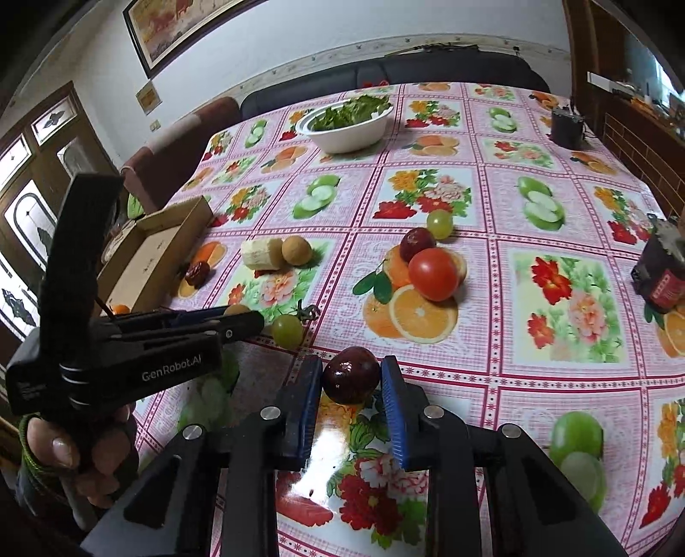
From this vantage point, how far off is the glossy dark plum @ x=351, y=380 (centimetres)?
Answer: It's 10.8 centimetres away.
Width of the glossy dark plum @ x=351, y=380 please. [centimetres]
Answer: It's about 2.4 centimetres across.
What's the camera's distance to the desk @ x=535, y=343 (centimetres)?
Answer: It's roughly 13.3 centimetres from the lens.
